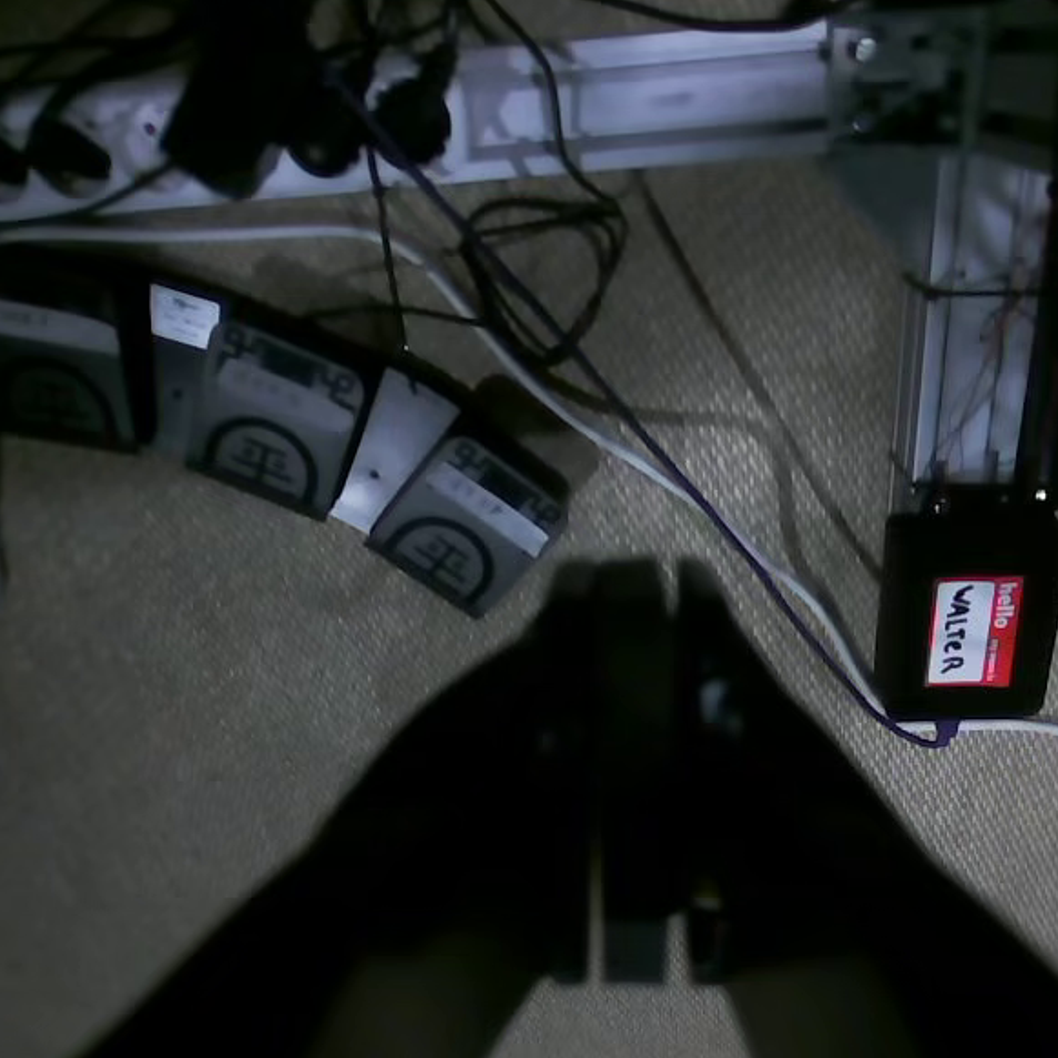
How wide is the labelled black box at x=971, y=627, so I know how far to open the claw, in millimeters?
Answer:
100 mm
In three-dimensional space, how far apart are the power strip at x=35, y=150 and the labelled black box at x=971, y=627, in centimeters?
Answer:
54.3 cm
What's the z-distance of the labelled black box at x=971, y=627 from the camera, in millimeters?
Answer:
575 mm
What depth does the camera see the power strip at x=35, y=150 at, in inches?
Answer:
18.3 in
